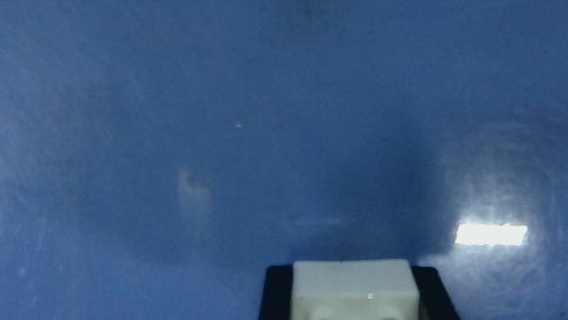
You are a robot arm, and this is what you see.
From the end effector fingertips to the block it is 3cm.
